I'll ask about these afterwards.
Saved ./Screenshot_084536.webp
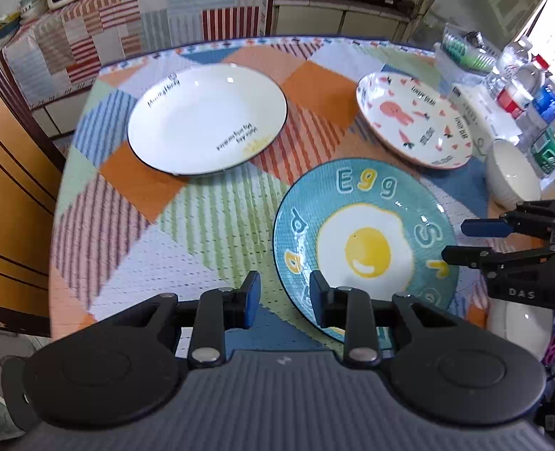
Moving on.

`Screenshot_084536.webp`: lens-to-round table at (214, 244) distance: 262 millimeters.
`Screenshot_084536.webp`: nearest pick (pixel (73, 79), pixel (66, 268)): Pixel (66, 268).
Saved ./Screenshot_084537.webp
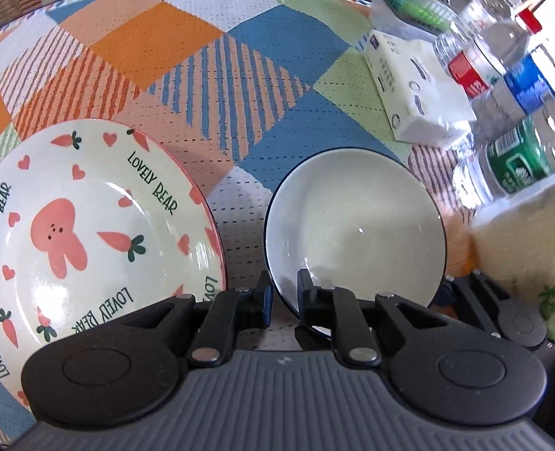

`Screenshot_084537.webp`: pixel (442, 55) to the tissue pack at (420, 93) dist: 123 millimeters.
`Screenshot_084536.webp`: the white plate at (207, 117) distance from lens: 328 millimeters.
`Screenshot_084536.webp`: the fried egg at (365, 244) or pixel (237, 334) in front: Pixel (237, 334).
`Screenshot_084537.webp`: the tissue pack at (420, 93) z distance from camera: 217 millimeters.
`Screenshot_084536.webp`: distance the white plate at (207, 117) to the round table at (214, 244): 178 millimeters.
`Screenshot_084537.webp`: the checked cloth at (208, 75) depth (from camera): 223 millimeters.
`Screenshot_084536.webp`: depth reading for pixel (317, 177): 266 millimeters.
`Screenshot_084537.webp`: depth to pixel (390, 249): 171 millimeters.
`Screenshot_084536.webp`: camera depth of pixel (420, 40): 938 millimeters.
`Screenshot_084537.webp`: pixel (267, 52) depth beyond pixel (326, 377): 194 millimeters.
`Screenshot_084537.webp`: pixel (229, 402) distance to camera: 46 millimeters.
